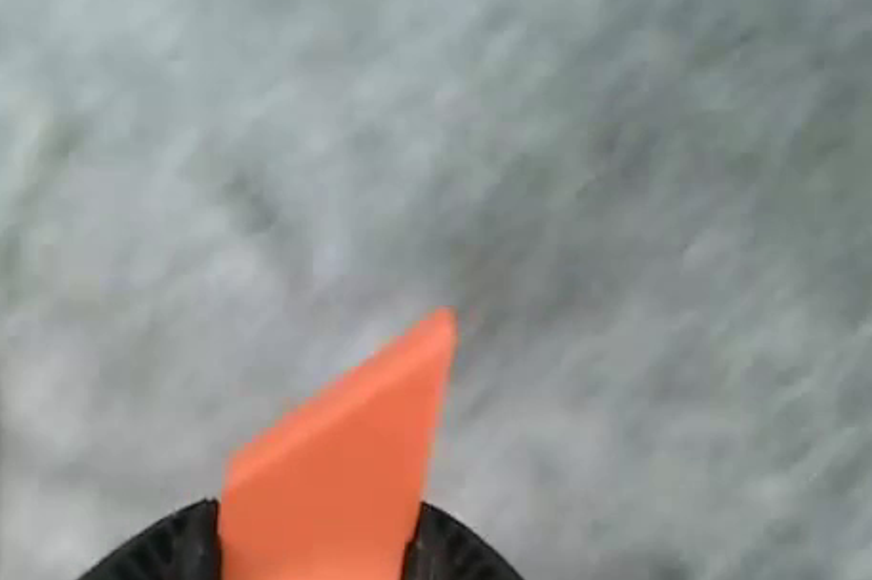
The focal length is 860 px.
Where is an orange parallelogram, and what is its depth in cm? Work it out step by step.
Pixel: (319, 506)
Edges: (219, 508), (404, 548)
Apparent span = sqrt((404 - 219)**2 + (548 - 508)**2) = 189 px
Real span ~ 2.6 cm
Depth = focal length * real span / apparent span = 860 * 2.6 / 189 = 11.8 cm
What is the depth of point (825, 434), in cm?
17.1
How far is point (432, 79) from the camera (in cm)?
14.0
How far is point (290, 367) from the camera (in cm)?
16.7
